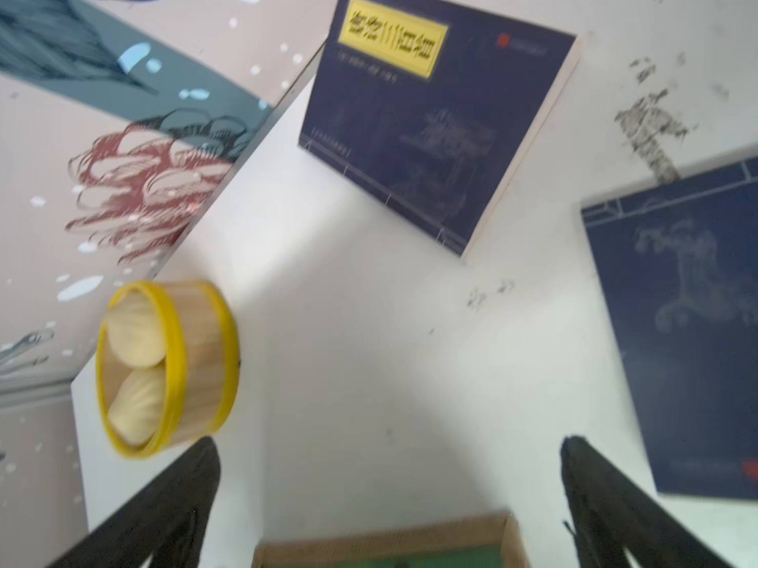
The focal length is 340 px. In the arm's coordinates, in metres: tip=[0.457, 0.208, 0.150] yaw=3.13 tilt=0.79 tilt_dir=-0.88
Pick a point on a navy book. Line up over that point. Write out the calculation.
Navy book: pixel (439, 79)
Where the gripper would land: (515, 372)
Gap right in the image ≈ -0.040 m
Gap up in the image ≈ 0.181 m
Image right, in the arm's axes = (cos(yaw), sin(yaw)) = (cos(3.13), sin(3.13)) = (-1.000, 0.012)
Image up, in the arm's axes = (-sin(yaw), cos(yaw)) = (-0.012, -1.000)
Move = gap right × image right + gap up × image up = -0.040 × (-1.000, 0.012) + 0.181 × (-0.012, -1.000) = (0.038, -0.181) m
New position = tip + move = (0.457, 0.208) + (0.038, -0.181) = (0.495, 0.027) m
Length of the move = √(0.038² + (-0.181)²) = 0.185 m
Lined up to begin with (within 0.02 m)? 0.185 ≥ 0.02, so no
